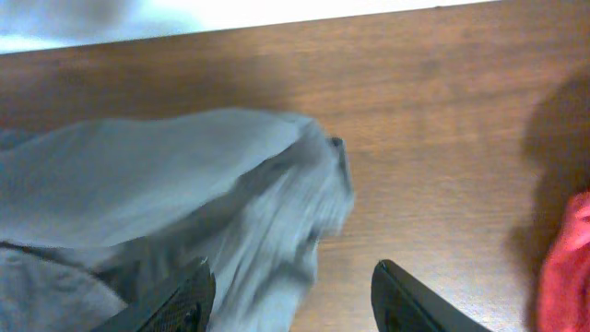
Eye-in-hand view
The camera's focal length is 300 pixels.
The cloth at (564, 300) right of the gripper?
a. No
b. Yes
b
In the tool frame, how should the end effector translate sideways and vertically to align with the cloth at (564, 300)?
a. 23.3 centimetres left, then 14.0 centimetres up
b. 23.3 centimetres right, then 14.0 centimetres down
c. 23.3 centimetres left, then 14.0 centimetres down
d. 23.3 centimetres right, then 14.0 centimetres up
b
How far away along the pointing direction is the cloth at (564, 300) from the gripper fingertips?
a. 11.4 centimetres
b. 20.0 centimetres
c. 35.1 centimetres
a
